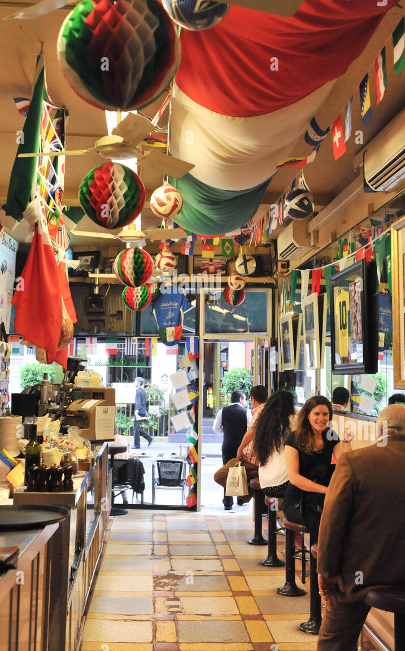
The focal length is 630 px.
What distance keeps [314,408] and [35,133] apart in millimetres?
2642

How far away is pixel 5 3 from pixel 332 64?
1.98m

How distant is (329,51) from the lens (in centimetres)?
201

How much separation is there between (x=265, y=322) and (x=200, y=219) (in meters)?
4.62

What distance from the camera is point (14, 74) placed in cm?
392

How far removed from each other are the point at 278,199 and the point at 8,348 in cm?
418

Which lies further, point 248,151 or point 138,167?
point 138,167

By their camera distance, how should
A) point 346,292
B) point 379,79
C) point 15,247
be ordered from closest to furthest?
point 379,79 < point 346,292 < point 15,247

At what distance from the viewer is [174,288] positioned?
9031 millimetres

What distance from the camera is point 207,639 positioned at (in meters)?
4.22

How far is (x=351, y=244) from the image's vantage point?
5.66m

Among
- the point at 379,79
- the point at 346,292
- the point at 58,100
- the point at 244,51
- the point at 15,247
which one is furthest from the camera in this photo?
the point at 15,247

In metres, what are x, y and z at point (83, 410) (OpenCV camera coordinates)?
(-0.99, 0.71, 5.27)

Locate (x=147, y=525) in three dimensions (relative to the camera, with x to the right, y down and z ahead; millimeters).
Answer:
(-678, 2451, 7746)

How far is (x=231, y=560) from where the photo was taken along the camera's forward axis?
621cm

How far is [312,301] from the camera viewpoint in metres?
6.41

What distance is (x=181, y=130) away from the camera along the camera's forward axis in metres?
3.41

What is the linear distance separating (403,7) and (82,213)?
11.9ft

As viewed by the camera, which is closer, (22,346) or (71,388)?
(71,388)

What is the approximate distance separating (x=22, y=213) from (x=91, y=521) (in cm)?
250

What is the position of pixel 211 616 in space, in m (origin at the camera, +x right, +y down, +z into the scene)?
(0.07, 2.14, 4.69)

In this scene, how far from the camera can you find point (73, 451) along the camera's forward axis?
153 inches

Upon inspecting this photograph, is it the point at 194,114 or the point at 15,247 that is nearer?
the point at 194,114
